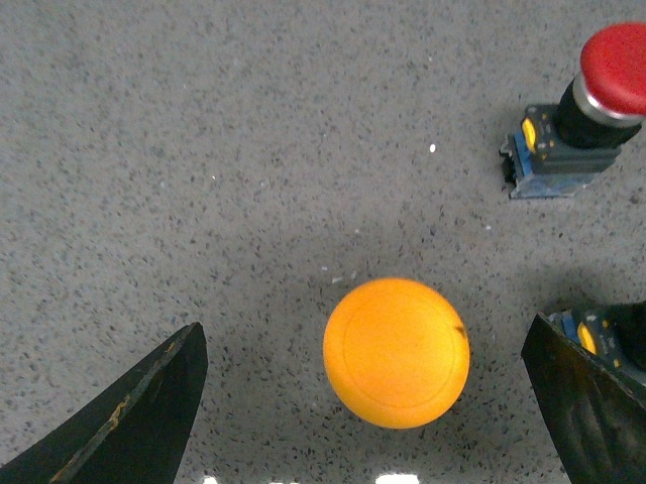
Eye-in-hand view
If the camera had to face away from the red cap seen at (613, 55), which way would it rotate, right or left? left
If the red cap seen at (613, 55)'s image x-coordinate (increasing rightward) were mistakenly reported using the yellow button seen at (396, 342)'s, would the value be too small or too large? too small
Sweeping your gaze up the frame from its lower edge, which would you notice first, the red cap seen at (613, 55) or the yellow button seen at (396, 342)? the yellow button
